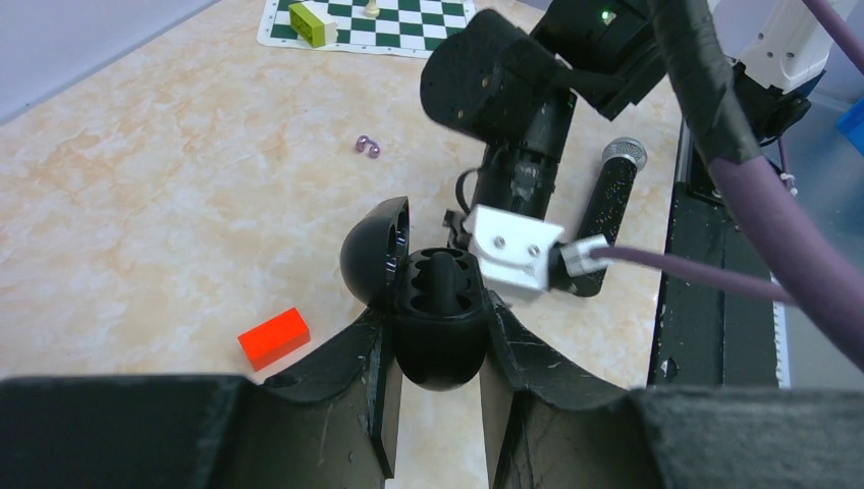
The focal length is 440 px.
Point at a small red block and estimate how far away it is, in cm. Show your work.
Location: (274, 338)
Endpoints: (267, 322), (283, 355)
Span in the image = sqrt((283 - 267)**2 + (355 - 322)**2) = 37 px
Physical span ~ 3.0 cm
Depth = focal length * physical span / span in the image = 440 * 3.0 / 37 = 35.7 cm
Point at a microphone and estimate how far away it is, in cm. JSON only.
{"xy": [625, 155], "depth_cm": 51.8}
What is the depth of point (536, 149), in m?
0.30
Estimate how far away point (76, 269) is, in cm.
38.4
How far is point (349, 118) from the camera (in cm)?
54.9
